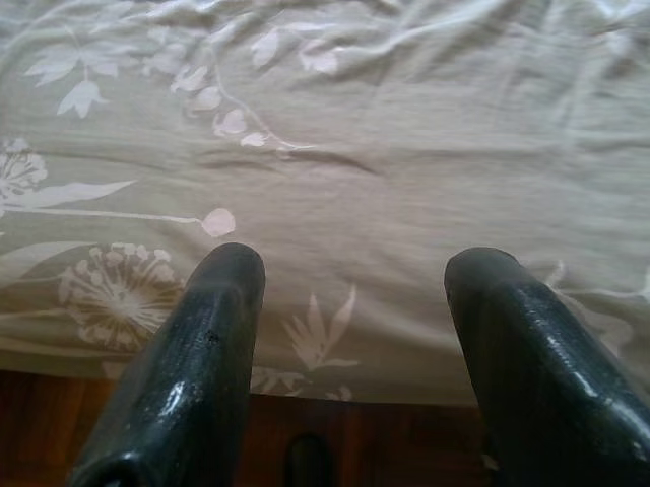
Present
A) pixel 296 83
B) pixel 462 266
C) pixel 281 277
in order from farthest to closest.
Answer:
pixel 296 83
pixel 281 277
pixel 462 266

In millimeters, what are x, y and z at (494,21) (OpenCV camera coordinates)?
(136, -177, 331)

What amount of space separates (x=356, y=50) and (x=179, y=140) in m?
0.15

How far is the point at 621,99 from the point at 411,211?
19.6 cm

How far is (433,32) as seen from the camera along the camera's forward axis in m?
0.32

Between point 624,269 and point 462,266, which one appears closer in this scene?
point 462,266

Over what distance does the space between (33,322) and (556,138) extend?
1.274 feet

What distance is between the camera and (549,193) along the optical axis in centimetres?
28.5

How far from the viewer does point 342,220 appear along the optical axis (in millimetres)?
272

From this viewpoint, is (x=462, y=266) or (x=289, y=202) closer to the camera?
(x=462, y=266)

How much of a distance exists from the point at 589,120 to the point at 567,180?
58 millimetres

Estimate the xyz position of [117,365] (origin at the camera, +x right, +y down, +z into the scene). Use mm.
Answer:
(-160, 97, 310)

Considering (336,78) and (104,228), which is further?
(336,78)

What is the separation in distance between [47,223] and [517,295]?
288 millimetres

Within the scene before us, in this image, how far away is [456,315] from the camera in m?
0.10

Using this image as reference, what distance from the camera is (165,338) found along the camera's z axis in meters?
0.06

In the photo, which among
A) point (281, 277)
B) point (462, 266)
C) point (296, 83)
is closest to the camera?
point (462, 266)

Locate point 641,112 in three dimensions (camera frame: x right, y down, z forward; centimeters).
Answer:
(24.2, -9.7, 31.1)

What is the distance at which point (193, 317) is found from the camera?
65 millimetres

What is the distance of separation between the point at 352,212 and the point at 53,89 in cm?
23.2

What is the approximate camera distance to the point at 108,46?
0.31m

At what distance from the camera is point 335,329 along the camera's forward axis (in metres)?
0.27

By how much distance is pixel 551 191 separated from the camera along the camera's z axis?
0.937ft
